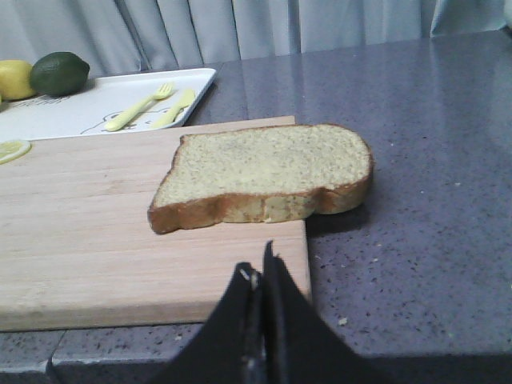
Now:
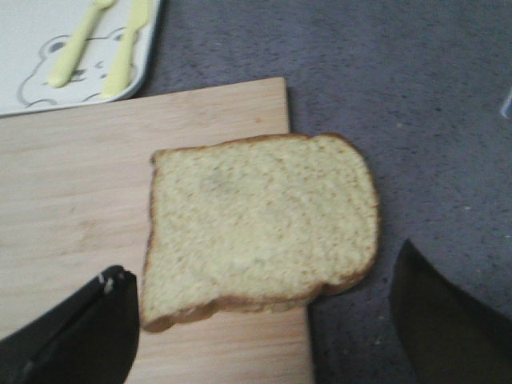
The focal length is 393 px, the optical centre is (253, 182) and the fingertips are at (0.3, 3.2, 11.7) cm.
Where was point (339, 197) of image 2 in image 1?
[336, 150]
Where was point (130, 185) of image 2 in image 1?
[158, 164]
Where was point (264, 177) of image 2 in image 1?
[272, 142]
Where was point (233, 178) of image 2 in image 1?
[246, 143]
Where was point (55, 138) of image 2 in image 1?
[103, 144]
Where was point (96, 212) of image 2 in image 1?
[125, 176]
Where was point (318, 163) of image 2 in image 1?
[319, 136]
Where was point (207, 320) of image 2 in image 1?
[211, 227]
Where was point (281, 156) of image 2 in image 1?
[288, 133]
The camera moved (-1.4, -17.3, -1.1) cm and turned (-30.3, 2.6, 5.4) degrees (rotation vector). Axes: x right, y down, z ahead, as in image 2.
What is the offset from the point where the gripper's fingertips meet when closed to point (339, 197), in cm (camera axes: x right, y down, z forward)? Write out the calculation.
Same point in image 1: (336, 150)
Lens distortion: small
Corrected for the turn = (336, 150) rotated by (30.3, -2.6, -5.4) degrees = (318, -100)
Parallax in y = -100 - 197 = -297 px
Pixels from centre = -100 - 182 = -282 px
Depth = (focal length * move down - pixels from centre * move ahead) / parallax = (393 * (-17.3) - (-282) * (-1.1)) / (-297) = (-6798.9 - 310.2) / (-297) = -7109.1 / (-297) = 23.9 cm
Right of the camera = (x - centre x) * depth / focal length = (339 - 253) * 23.9 / 393 = 5.2 cm
Down from the camera = (y - centre y) * depth / focal length = (197 - 182) * 23.9 / 393 = 0.9 cm
From the fingertips = (right, down, depth) - fingertips = (5.2, 0.9, 23.9) - (0.3, 3.2, 11.7) = (4.9, -2.3, 12.2) cm
Between the fingers? no
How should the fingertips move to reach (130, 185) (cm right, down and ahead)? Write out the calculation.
Same point in image 1: (158, 164)
Lens distortion: small
Corrected for the turn = (158, 164) rotated by (30.3, -2.6, -5.4) degrees = (106, -61)
Parallax in y = -61 - 185 = -246 px
Pixels from centre = -61 - 182 = -243 px
Depth = (focal length * move down - pixels from centre * move ahead) / parallax = (393 * (-17.3) - (-243) * (-1.1)) / (-246) = (-6798.9 - 267.3) / (-246) = -7066.2 / (-246) = 28.7 cm
Right of the camera = (x - centre x) * depth / focal length = (130 - 253) * 28.7 / 393 = -9.0 cm
Down from the camera = (y - centre y) * depth / focal length = (185 - 182) * 28.7 / 393 = 0.2 cm
From the fingertips = (right, down, depth) - fingertips = (-9.0, 0.2, 28.7) - (0.3, 3.2, 11.7) = (-9.3, -3.0, 17.0) cm
Between the fingers? no
